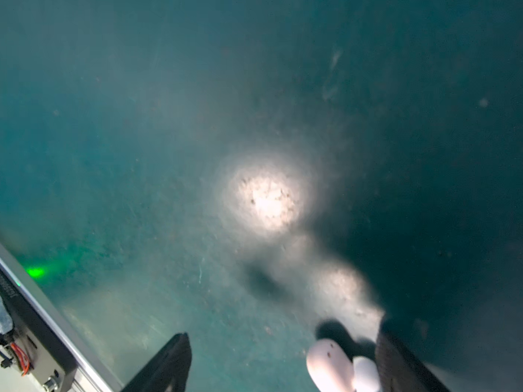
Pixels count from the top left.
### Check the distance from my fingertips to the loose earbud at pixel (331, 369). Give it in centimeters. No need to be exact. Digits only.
2

